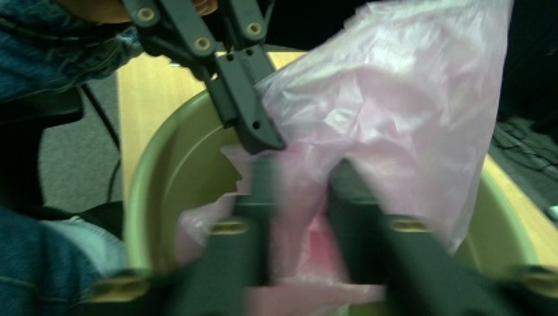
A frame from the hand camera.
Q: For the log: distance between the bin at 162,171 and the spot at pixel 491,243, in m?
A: Just about 0.198 metres.
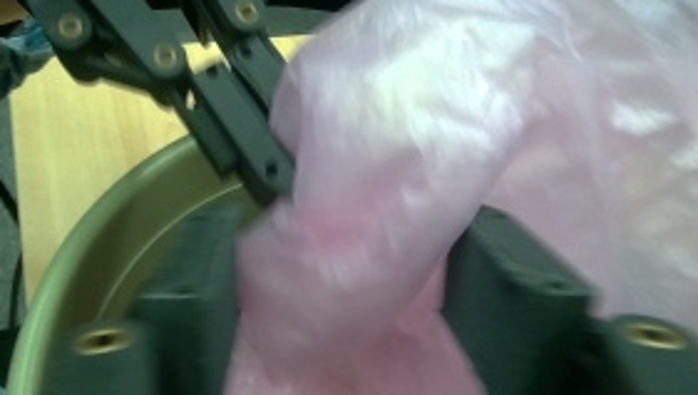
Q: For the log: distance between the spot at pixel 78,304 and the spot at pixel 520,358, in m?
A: Just about 0.129 metres.
